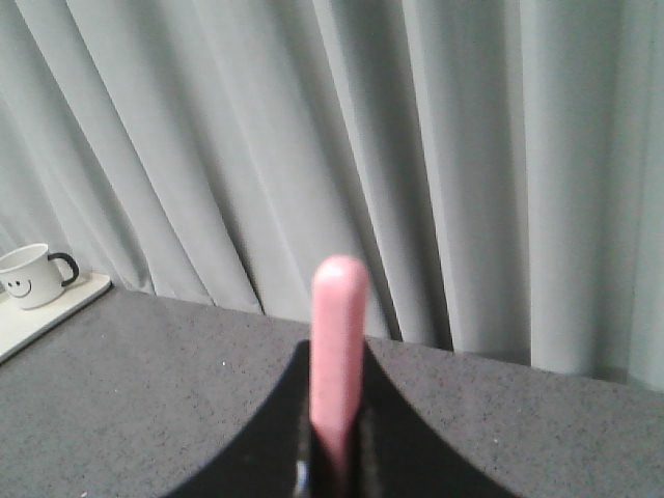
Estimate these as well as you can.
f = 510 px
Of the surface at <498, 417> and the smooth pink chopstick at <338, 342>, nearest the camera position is the smooth pink chopstick at <338, 342>.
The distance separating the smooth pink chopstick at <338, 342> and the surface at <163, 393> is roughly 60.8 cm.
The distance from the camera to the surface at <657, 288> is 44.7 cm.
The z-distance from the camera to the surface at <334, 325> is 7.6 cm.
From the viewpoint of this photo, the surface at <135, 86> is 59.1 cm away.
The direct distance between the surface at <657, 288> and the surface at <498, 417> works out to 18.1 cm.
